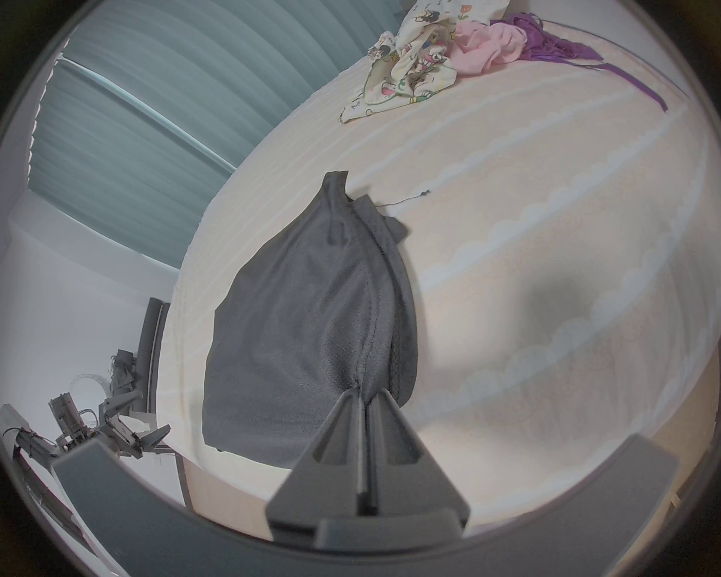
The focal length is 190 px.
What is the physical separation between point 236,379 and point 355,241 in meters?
0.207

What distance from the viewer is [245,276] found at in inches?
9.91

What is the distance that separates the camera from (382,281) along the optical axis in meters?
0.128

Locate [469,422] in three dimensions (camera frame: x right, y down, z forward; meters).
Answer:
(0.061, 0.074, 0.086)

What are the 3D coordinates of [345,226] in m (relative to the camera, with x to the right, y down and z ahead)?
(-0.012, -0.054, 0.163)

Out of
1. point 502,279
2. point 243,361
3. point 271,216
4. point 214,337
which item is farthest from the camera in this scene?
point 271,216

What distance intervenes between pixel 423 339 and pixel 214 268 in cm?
51.8

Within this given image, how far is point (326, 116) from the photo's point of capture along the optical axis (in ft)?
1.313

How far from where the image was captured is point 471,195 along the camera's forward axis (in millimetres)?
130

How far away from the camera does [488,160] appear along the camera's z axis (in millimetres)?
129

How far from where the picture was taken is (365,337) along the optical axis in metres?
0.121

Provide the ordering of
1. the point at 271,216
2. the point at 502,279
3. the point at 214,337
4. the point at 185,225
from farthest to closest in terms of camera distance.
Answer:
1. the point at 185,225
2. the point at 271,216
3. the point at 214,337
4. the point at 502,279

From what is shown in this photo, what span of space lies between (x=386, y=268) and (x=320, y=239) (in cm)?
8.4

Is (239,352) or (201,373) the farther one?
(201,373)

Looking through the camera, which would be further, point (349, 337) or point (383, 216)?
point (383, 216)

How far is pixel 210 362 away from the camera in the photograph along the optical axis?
242mm

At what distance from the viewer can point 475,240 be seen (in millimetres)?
119

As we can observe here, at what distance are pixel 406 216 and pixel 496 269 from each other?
0.084 metres

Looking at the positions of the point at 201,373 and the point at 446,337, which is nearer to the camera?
the point at 446,337

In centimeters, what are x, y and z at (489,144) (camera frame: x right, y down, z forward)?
(11.9, -13.3, 13.3)

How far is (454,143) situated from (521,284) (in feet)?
0.506

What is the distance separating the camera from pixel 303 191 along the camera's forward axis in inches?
10.92
